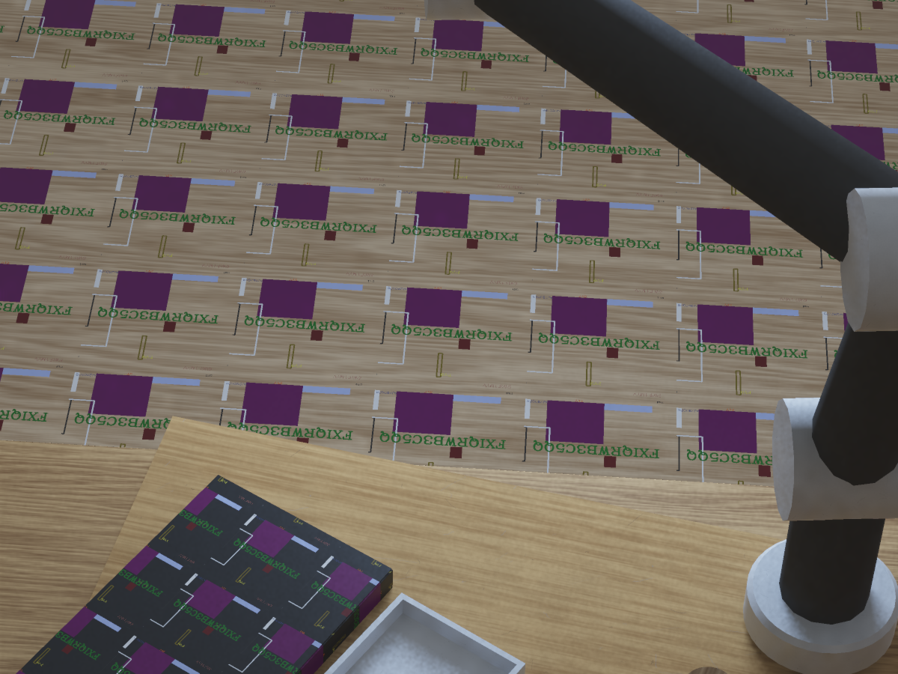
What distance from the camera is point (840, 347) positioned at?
1729 millimetres

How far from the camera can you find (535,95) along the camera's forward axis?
12.362 ft

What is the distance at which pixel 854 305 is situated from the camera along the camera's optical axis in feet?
5.265

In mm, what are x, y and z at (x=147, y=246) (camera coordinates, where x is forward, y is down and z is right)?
(3529, -119, -396)

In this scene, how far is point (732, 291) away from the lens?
3.494 meters

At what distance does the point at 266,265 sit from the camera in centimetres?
350.8

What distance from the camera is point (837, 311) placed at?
347.1 centimetres

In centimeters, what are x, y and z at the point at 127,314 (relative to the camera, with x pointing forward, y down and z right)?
(343.6, -2.8, -41.1)

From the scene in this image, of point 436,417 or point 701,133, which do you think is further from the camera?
point 436,417

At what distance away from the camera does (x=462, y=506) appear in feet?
6.745

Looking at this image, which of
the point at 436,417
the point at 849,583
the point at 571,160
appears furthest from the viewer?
the point at 571,160

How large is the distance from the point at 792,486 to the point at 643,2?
2182 mm

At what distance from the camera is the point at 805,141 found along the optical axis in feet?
5.480

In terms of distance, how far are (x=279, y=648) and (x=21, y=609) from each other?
0.656ft

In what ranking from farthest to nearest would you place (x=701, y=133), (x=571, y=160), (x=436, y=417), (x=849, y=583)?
(x=571, y=160) > (x=436, y=417) > (x=849, y=583) > (x=701, y=133)

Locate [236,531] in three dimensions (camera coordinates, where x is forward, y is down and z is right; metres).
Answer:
(2.005, 0.145, -0.159)

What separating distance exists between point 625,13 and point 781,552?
0.427 metres

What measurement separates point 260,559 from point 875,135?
1937mm

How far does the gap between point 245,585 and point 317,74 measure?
1903mm

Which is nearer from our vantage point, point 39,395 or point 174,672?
point 174,672

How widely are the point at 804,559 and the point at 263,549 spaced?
1.314ft

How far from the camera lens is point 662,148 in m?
3.693
